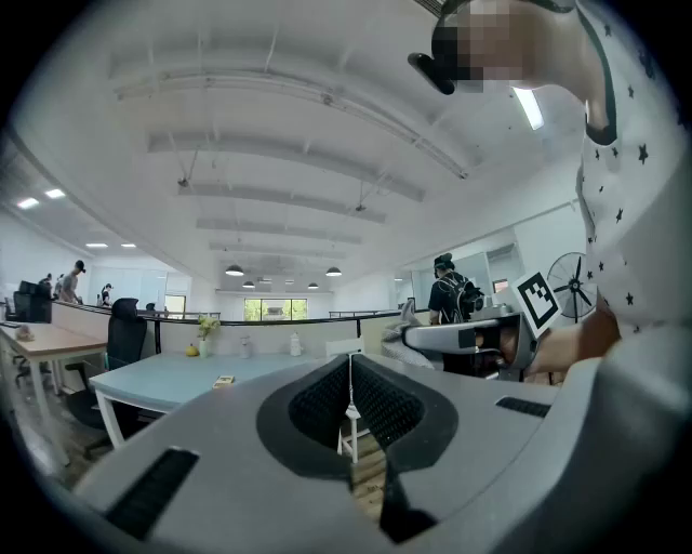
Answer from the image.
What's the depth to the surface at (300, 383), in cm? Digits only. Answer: 6.9
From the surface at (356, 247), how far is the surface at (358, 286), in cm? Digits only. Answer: 150.1
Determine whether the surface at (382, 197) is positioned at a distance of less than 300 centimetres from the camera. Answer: No.
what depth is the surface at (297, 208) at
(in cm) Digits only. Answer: 401.6
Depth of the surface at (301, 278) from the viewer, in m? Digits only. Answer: 6.208
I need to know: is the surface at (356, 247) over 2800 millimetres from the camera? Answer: Yes.
